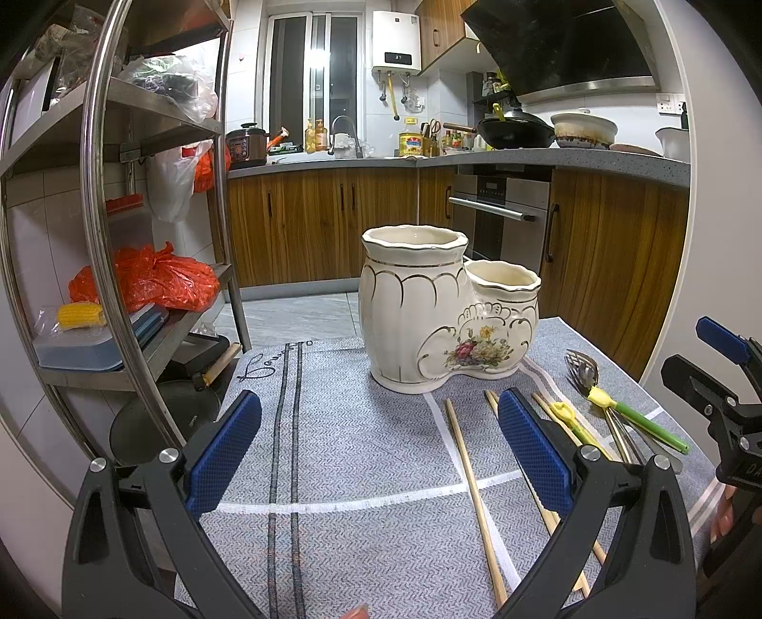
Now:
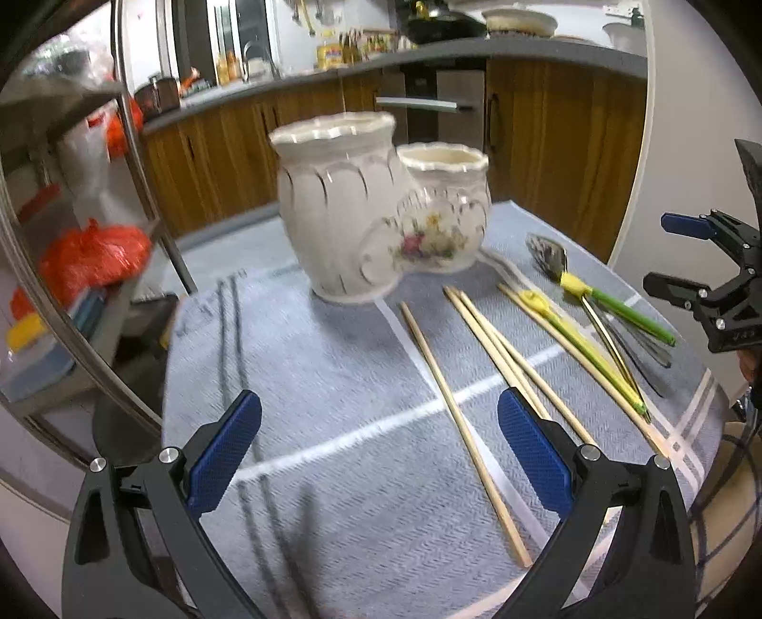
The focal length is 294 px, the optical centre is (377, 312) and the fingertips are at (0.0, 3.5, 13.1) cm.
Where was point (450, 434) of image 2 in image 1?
[467, 513]
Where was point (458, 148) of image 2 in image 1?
[516, 270]
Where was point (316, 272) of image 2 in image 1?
[379, 359]
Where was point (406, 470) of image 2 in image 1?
[423, 534]
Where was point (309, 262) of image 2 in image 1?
[375, 349]
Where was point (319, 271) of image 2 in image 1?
[381, 358]
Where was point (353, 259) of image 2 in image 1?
[413, 355]
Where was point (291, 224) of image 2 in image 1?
[367, 314]
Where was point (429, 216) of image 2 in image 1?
[483, 328]
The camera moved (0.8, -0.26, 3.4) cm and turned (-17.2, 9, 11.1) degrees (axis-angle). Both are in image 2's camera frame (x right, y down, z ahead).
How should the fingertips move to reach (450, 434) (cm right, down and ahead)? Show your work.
Match in image 1: (467, 513)
Lens distortion: too large to triangulate
Depth by eye: about 15.0 cm
Right of the camera: about 4.1 cm
Down from the camera: about 6.8 cm
From the fingertips = (right, down, depth) - fingertips = (4.1, 6.8, 15.0) - (0.0, 3.5, 13.1) = (4.1, 3.3, 1.9) cm
Between the fingers? no
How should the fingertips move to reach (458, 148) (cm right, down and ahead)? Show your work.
Match in image 1: (516, 270)
Lens distortion: too large to triangulate
Depth by eye: about 22.9 cm
Right of the camera: about 7.4 cm
Down from the camera: about -14.9 cm
From the fingertips = (right, down, depth) - fingertips = (7.4, -14.9, 22.9) - (0.0, 3.5, 13.1) = (7.4, -18.4, 9.8) cm
Between the fingers? no
